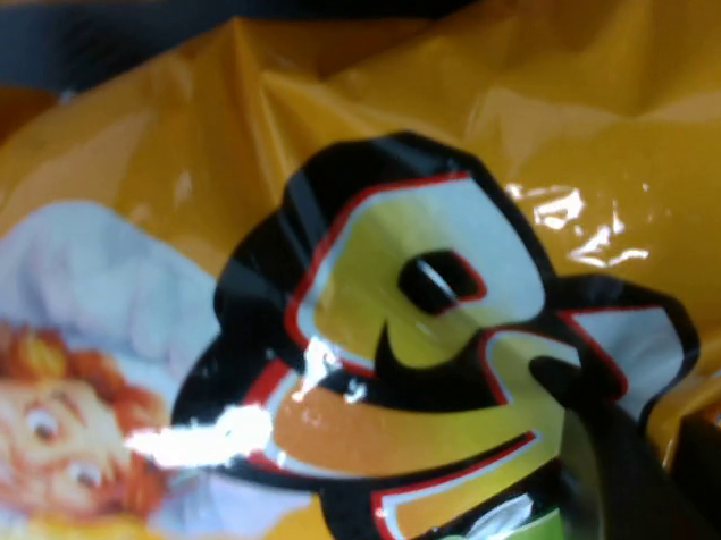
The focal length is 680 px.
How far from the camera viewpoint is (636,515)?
77 millimetres

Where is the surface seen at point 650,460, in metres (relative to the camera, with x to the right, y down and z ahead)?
(0.037, 0.024, 0.089)

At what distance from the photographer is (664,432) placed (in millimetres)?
99

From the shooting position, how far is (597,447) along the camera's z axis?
95mm

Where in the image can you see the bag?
[374, 280]

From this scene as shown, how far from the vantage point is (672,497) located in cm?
8.0

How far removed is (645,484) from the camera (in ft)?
0.273

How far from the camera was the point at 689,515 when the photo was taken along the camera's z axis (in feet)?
0.252

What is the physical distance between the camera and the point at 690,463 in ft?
0.305

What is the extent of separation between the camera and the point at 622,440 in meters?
0.094
